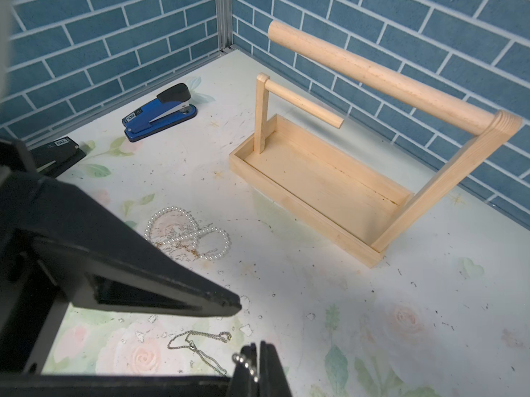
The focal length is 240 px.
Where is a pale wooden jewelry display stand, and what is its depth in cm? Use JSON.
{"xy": [356, 206], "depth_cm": 46.0}
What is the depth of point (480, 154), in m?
0.217
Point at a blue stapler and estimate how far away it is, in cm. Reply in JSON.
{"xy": [163, 112], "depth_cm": 51.0}
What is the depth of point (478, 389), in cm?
32.5
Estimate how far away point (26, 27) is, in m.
0.433
